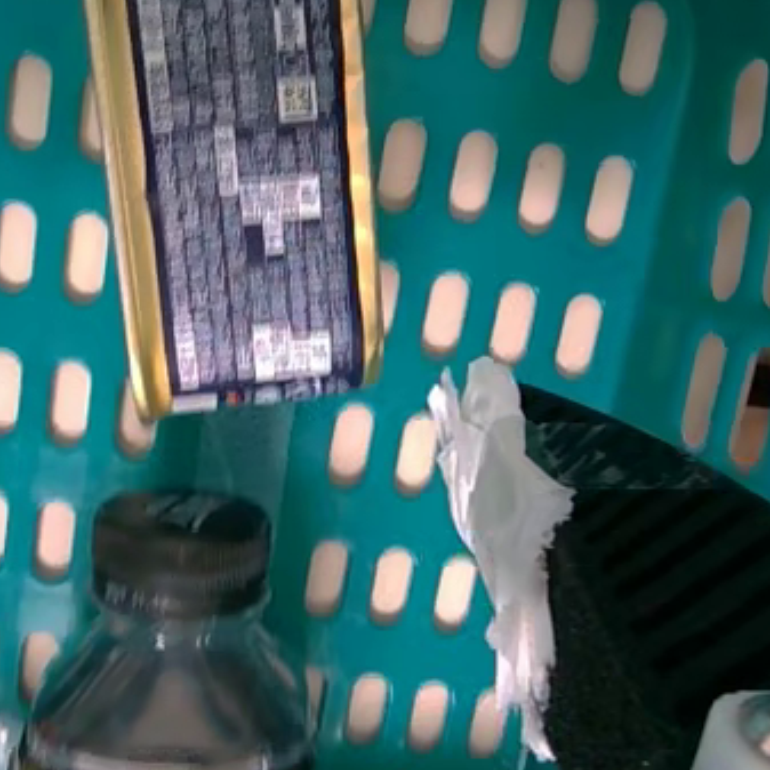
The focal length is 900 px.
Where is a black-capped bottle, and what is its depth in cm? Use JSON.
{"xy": [165, 764], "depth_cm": 17.6}
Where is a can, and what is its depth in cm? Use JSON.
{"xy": [247, 147], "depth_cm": 16.7}
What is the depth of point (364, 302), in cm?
17.4
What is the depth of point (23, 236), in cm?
21.7
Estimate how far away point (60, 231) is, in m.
0.218
